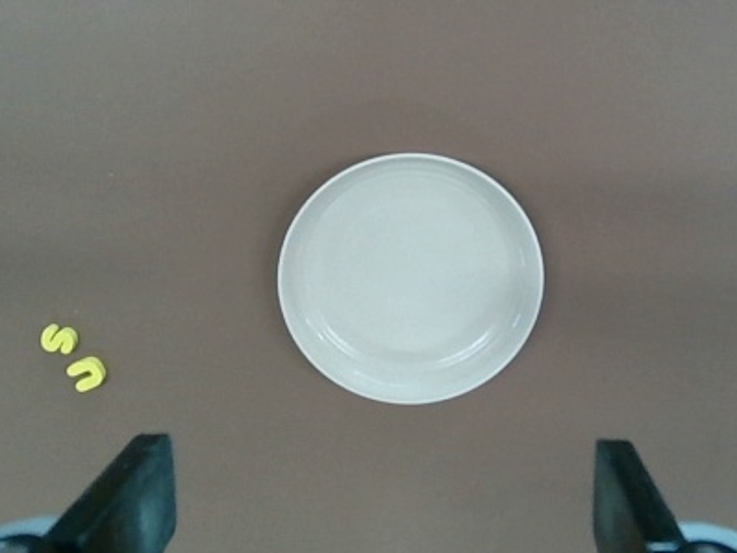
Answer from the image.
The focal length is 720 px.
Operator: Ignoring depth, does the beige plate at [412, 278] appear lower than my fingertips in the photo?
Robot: Nope.
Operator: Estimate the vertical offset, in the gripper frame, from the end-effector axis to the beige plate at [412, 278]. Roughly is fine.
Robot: Move the gripper 0.05 m down.
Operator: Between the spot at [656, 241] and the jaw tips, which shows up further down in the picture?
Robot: The jaw tips are further down in the picture.
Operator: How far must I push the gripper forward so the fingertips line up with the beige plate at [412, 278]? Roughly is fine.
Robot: I'd say 0.39 m.
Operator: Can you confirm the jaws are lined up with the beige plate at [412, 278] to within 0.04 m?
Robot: nope
